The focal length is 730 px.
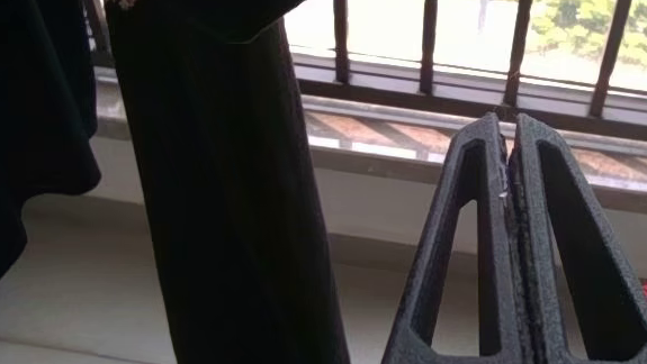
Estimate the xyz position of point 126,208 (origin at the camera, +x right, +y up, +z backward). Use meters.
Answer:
(-0.332, -0.045, -1.333)

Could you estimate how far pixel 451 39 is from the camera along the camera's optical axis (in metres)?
1.065

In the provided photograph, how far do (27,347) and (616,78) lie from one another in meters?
0.994

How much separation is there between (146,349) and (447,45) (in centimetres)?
66.2

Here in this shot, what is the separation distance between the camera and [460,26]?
3.430 feet

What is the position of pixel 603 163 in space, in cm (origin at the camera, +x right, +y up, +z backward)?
(41.8, 2.8, -103.7)

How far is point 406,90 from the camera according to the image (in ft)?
3.583

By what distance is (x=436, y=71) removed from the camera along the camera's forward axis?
111.0 cm

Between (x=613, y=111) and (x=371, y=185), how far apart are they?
0.384m

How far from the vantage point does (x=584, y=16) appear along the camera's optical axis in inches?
38.47

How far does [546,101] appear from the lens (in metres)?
1.057

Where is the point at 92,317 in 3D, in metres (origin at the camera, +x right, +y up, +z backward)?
(-0.361, -0.217, -1.242)

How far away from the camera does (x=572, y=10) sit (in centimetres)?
97.8

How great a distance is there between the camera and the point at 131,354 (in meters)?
1.192

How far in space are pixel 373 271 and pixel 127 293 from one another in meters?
0.405

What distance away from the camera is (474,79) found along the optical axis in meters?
1.093
